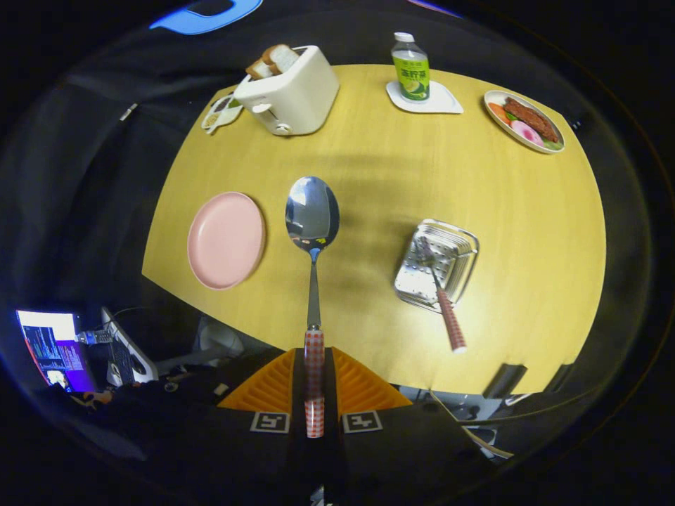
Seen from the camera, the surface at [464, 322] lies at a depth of 28.8 cm.
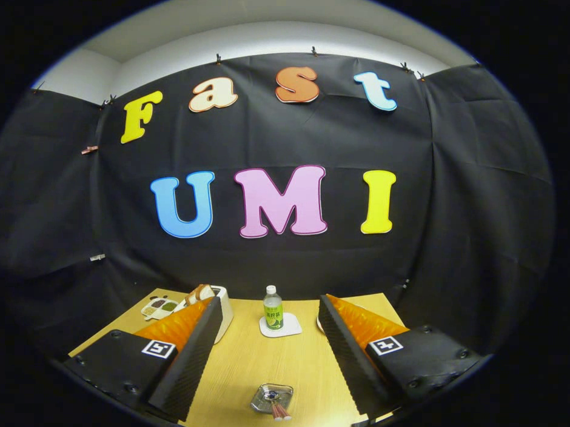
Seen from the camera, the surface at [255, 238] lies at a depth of 84.9 cm.
